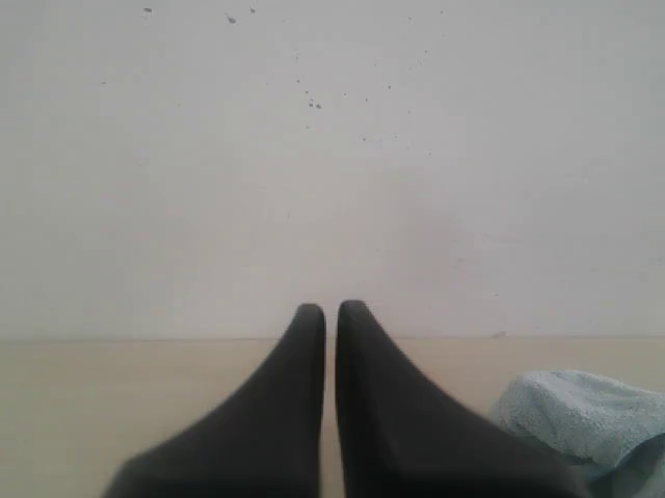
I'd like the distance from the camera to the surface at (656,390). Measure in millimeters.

617 mm

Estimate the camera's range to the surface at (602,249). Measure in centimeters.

72.5 cm

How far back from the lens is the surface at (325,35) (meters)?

0.609 m

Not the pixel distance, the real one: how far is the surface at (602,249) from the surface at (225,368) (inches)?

21.2 in

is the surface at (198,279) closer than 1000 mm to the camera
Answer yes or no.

yes

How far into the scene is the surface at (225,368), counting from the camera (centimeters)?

62.7 cm

